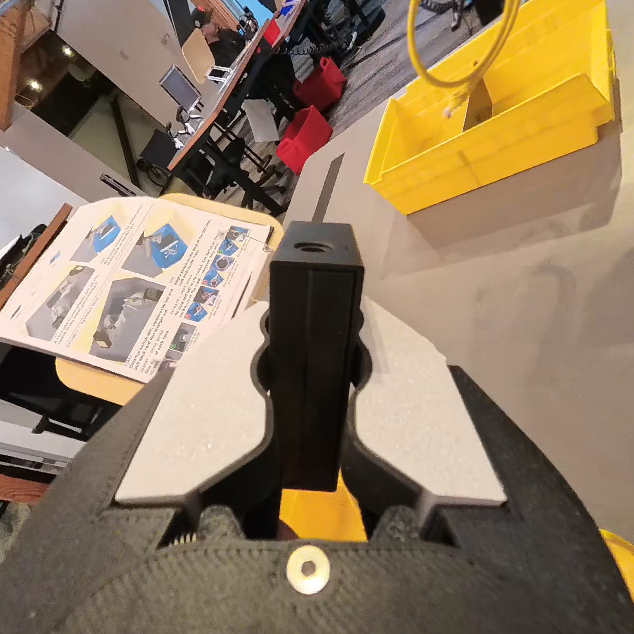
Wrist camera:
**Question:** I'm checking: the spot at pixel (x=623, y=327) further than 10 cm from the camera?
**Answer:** yes

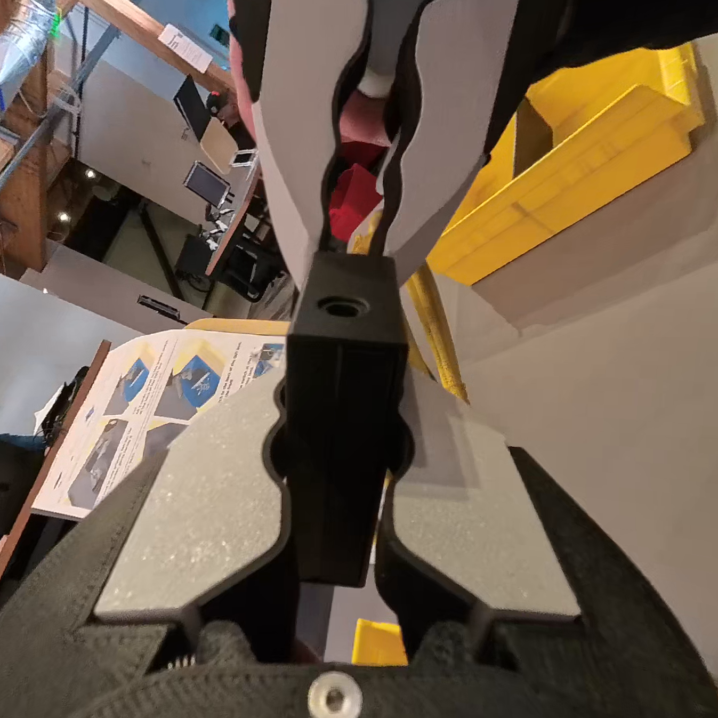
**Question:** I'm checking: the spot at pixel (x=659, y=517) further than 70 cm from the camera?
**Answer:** no

